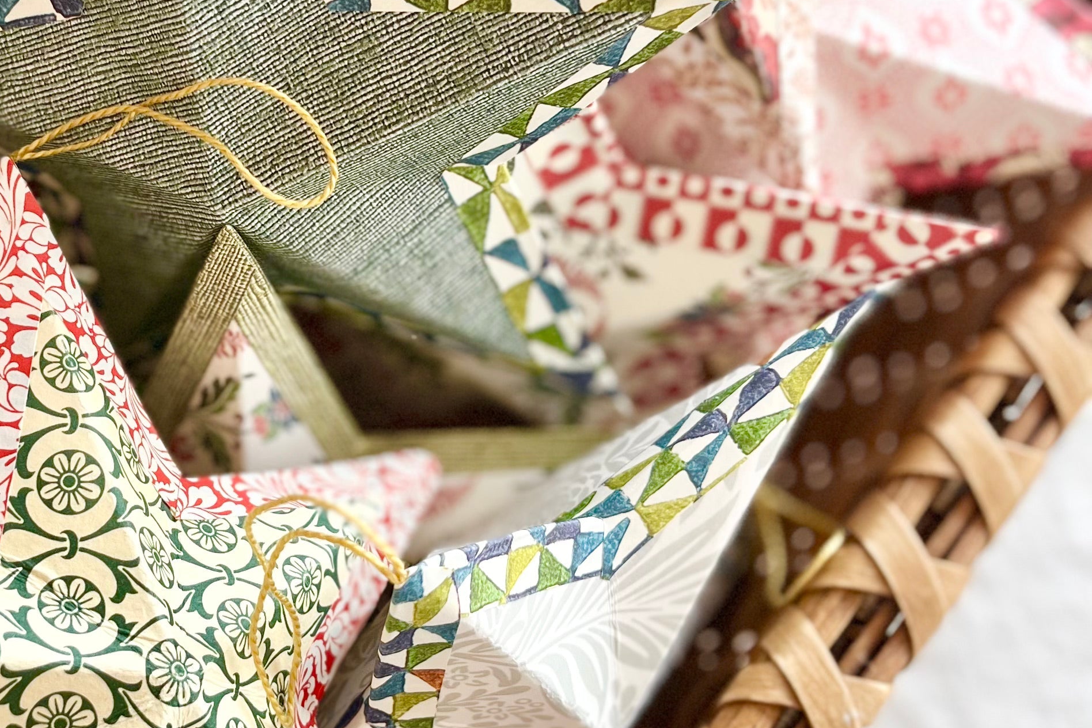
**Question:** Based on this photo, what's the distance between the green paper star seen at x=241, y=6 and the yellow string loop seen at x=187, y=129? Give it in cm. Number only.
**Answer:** 1.6

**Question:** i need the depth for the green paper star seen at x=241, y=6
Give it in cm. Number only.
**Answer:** 24.7

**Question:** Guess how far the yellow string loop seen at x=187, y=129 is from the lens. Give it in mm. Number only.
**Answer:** 254

